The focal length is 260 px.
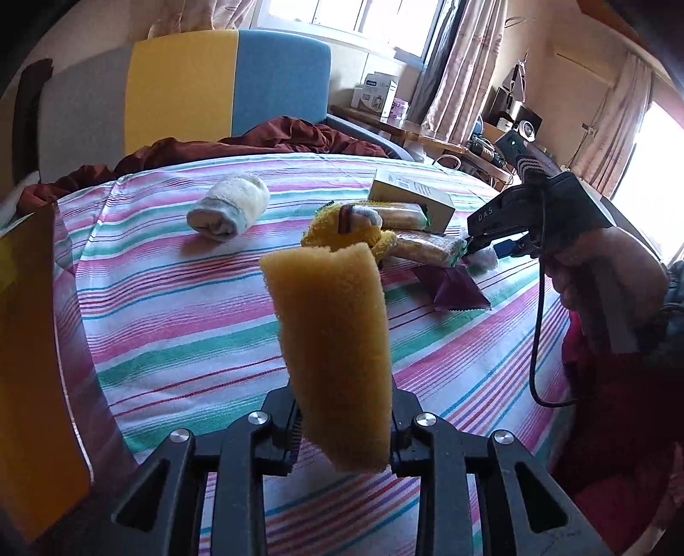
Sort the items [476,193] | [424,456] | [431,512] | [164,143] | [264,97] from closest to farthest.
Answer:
[431,512]
[424,456]
[164,143]
[476,193]
[264,97]

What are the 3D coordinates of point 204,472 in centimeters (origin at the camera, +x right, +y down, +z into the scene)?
(-4.3, 5.4, 6.1)

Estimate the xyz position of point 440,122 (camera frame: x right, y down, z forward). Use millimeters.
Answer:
(631, -1109, 1292)

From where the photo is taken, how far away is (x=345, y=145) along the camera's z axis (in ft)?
2.078

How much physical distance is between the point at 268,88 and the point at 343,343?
0.974 metres

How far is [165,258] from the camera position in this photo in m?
0.177

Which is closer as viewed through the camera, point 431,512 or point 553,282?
point 431,512

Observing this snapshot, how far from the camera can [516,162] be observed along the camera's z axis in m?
0.167

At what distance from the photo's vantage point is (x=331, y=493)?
0.100m

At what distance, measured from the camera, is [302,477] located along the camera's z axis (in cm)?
10.4

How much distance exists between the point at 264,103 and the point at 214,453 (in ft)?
3.207

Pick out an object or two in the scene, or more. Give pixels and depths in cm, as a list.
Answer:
- yellow sponge (334,355): 6.6 cm

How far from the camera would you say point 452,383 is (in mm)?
160

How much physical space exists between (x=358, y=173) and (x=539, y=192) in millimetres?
306

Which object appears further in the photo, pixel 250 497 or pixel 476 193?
pixel 476 193

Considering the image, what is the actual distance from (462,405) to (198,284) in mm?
199

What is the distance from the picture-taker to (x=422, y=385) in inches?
6.08

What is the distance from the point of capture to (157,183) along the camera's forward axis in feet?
0.845
